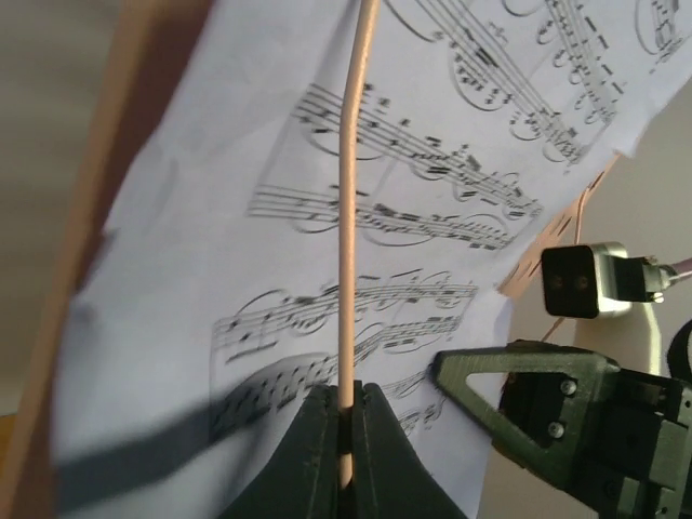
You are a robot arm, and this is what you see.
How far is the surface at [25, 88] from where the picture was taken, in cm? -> 38.9 centimetres
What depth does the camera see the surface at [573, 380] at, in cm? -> 19.8 centimetres
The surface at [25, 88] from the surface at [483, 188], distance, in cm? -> 43.6 centimetres
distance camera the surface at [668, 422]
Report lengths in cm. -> 17.5 centimetres
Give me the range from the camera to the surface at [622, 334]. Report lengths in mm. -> 218 millimetres
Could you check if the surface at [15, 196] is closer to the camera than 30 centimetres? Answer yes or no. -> no
